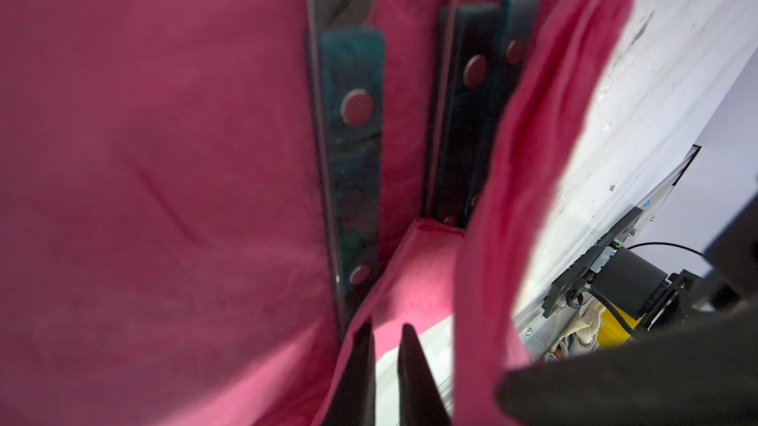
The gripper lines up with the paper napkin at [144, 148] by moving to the left.
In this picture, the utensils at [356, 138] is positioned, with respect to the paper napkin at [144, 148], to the right.
